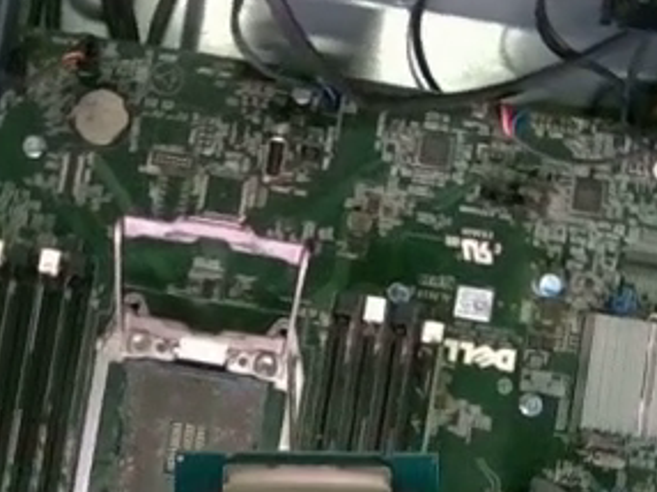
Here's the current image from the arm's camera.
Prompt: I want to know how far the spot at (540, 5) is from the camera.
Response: It's roughly 0.327 metres from the lens.

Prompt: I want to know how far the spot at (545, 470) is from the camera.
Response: It's roughly 0.341 metres from the lens.

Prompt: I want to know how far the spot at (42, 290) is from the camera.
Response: It's roughly 0.324 metres from the lens.

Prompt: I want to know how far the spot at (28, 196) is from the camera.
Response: It's roughly 0.328 metres from the lens.

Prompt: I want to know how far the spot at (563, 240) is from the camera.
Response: It's roughly 0.342 metres from the lens.

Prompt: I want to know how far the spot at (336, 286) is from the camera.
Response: It's roughly 0.336 metres from the lens.

